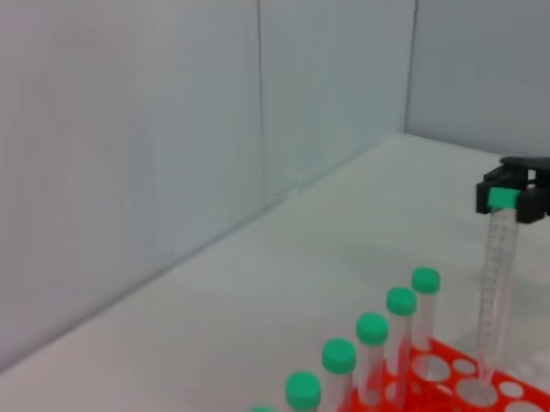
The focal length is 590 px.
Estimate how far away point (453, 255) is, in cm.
69.9
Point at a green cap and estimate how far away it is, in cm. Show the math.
Pixel: (339, 351)
Endpoints: (339, 339), (339, 374)
Span in the image = 374 − 339 = 35 px
Actual span ≈ 2.2 cm
Depth = focal length × actual span ÷ span in the image = 590 × 2.2 ÷ 35 = 37.1 cm
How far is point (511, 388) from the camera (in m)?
0.441
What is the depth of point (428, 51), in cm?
96.4
